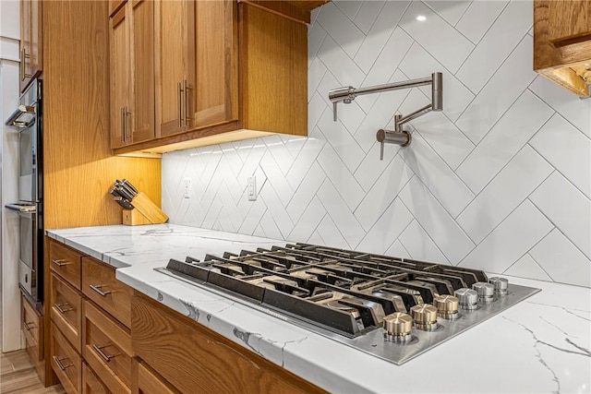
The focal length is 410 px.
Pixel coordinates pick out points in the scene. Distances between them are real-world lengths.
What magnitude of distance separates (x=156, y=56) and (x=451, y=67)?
4.45 feet

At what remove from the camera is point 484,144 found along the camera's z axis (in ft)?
3.72

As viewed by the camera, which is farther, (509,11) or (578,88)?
(509,11)

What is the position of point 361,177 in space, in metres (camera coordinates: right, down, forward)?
(0.24, -0.07, 1.45)

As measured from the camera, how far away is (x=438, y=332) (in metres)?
0.67

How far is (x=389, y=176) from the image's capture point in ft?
4.46

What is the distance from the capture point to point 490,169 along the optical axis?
1121 millimetres

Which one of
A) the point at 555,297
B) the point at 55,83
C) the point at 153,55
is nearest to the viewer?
the point at 555,297

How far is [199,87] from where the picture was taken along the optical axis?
1.65 m

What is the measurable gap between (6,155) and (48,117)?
2.83ft

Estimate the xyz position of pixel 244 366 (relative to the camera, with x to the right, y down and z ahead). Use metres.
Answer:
(-0.10, 0.32, 0.77)

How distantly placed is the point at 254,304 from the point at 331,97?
72 centimetres

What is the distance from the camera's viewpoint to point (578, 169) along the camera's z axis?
97cm

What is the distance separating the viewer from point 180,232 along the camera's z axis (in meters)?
2.17

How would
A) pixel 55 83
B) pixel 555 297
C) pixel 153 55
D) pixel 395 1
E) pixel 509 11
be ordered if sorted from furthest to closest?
pixel 55 83 > pixel 153 55 > pixel 395 1 > pixel 509 11 > pixel 555 297

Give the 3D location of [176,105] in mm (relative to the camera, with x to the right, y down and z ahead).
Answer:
(-524, -404, 1795)

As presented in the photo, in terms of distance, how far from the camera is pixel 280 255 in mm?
1317

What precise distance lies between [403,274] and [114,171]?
2130mm

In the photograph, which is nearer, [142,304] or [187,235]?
[142,304]

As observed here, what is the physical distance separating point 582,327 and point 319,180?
3.37 feet

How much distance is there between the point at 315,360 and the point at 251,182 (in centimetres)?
142

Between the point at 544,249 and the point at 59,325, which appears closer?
the point at 544,249

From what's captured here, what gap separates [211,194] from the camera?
7.36ft
